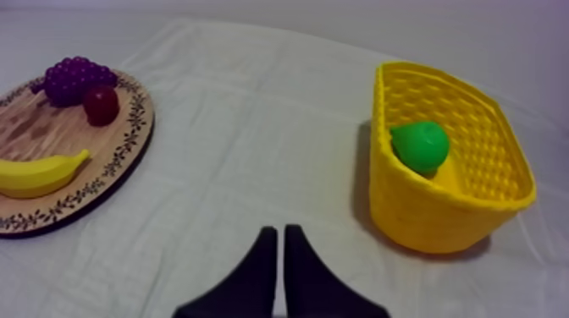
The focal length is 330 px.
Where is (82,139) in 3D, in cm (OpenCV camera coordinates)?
(-25.4, -2.5, 33.7)

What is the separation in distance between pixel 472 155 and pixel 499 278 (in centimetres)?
16.6

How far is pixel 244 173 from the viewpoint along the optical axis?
0.347 metres

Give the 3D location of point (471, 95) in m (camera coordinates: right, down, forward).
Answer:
(0.230, -0.084, 0.379)

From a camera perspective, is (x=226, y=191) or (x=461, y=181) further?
(x=461, y=181)

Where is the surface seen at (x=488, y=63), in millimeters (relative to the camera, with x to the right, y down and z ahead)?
(388, -196, 557)

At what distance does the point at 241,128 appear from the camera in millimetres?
396

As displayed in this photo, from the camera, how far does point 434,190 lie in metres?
0.235

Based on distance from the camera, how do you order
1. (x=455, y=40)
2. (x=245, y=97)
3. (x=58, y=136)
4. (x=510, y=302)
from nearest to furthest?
(x=510, y=302) → (x=58, y=136) → (x=245, y=97) → (x=455, y=40)

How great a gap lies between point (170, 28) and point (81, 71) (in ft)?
0.814

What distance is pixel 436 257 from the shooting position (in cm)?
31.0

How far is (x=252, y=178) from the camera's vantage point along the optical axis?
0.344 metres

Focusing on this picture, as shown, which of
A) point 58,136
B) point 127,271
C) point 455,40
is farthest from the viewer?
point 455,40

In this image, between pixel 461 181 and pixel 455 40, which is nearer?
pixel 461 181

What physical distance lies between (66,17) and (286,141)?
0.639 meters

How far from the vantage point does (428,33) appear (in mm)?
555

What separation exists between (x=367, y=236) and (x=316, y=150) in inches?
4.84

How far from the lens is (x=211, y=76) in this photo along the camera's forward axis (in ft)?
1.530

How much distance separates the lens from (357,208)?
34.0 centimetres

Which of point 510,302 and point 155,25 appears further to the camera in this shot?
point 155,25

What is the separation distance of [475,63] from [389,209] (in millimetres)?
458

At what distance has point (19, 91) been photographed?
37.1 cm

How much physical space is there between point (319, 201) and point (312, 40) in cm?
37.8
